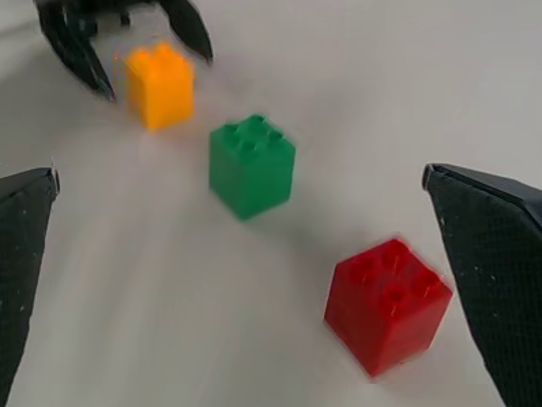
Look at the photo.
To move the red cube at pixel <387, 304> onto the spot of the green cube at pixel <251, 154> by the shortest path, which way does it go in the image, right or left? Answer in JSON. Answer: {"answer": "left"}
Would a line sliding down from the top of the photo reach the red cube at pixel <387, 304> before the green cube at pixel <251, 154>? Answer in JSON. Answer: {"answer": "no"}
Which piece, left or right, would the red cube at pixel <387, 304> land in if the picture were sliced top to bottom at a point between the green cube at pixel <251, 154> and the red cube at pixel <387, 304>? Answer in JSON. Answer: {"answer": "right"}
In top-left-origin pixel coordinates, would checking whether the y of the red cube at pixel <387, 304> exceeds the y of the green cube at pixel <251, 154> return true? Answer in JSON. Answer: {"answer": "yes"}
